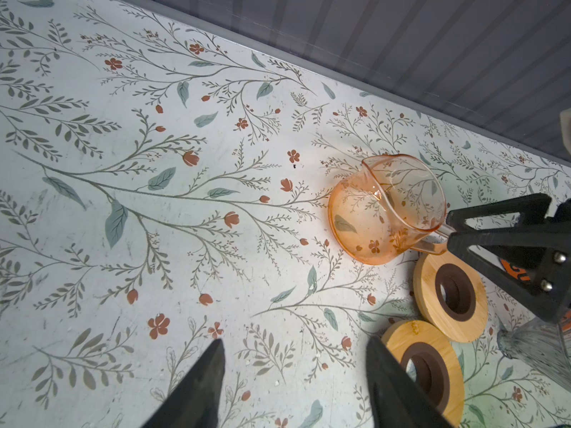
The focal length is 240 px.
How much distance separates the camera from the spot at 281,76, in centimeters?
33.3

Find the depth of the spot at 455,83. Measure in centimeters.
40.6

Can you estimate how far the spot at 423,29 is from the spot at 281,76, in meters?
0.214

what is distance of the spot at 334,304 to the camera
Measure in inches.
9.9

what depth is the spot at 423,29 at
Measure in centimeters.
33.5

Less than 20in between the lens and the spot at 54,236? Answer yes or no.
yes

